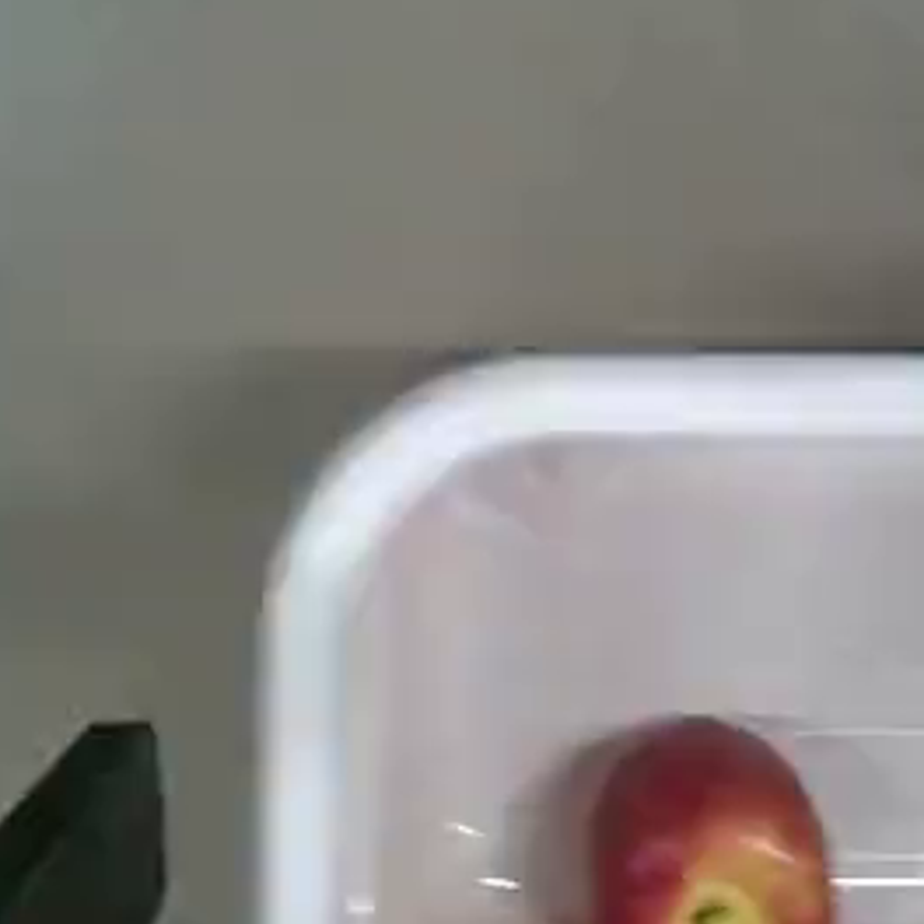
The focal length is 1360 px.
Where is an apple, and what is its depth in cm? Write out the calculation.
Location: (708, 852)
Edge pixels: (589, 869), (827, 869)
Apparent size = 827 - 589 = 238 px
Actual size ≈ 6.8 cm
Distance = focal length * actual size / apparent size = 1360 * 6.8 / 238 = 38.9 cm
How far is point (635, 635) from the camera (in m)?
0.431
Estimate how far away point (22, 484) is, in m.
0.406
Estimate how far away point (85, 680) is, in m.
0.415
